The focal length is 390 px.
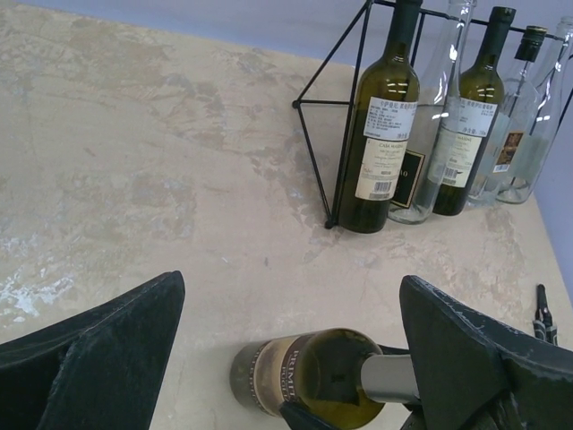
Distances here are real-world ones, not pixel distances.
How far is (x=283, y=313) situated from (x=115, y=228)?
0.217 m

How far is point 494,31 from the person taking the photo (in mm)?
489

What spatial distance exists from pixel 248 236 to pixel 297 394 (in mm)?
240

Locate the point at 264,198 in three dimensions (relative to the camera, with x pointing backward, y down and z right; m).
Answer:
(-0.519, -0.022, -0.028)

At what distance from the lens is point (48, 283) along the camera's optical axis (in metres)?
0.391

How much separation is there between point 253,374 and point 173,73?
0.390 metres

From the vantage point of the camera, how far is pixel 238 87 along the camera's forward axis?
1.829 ft

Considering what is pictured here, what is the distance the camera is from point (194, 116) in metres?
0.514

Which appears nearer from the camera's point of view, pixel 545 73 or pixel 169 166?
pixel 169 166

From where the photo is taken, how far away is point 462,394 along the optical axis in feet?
0.294

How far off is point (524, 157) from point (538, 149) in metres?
0.032

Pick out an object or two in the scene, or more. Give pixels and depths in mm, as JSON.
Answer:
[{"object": "rack", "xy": [297, 105], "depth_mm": 583}, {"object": "wine bottle", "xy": [311, 371], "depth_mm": 280}]

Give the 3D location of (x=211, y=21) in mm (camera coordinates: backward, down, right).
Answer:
(-549, -273, -104)

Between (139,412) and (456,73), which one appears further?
(456,73)

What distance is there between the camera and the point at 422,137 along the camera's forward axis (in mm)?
479

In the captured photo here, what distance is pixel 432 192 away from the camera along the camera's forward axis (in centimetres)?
52.7

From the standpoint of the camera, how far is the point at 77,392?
3.15 inches

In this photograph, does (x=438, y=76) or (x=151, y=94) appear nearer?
(x=438, y=76)
